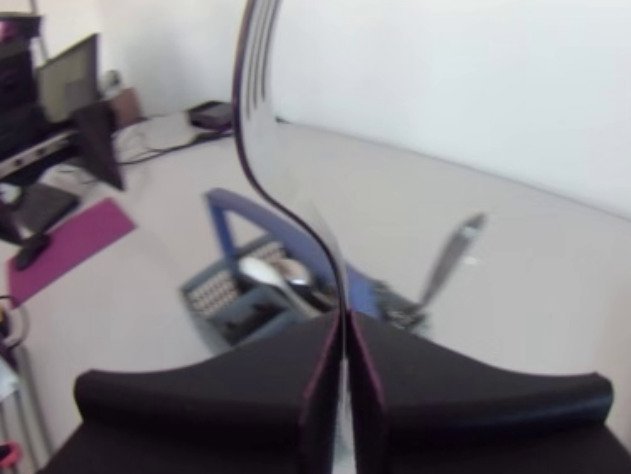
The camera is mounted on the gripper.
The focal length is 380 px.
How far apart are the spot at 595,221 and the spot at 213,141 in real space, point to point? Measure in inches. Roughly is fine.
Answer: 40in
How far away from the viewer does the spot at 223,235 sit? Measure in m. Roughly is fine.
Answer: 0.41m
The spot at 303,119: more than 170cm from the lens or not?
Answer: No
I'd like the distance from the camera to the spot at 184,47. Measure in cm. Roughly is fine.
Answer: 137cm
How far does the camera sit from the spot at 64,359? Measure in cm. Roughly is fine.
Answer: 48cm
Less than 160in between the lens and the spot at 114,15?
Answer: Yes
